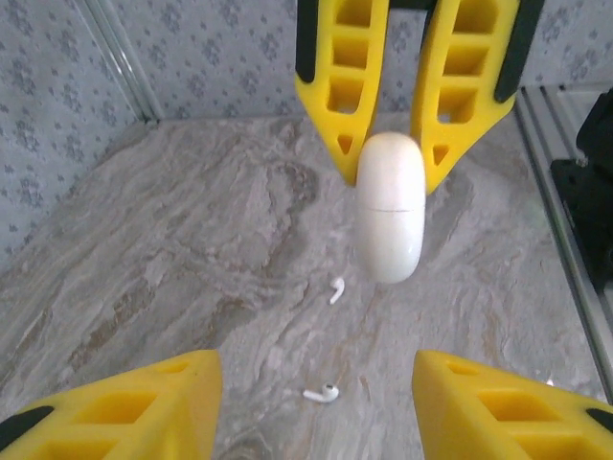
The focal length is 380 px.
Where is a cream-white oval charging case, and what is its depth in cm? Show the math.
Location: (390, 186)
Edge pixels: (391, 132), (391, 283)
Apparent size = 283 − 132 = 151 px
Actual size ≈ 4.5 cm
Depth = focal length × actual size / apparent size = 380 × 4.5 / 151 = 11.3 cm
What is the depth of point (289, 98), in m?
0.748
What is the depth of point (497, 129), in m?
0.574
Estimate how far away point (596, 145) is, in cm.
35.9
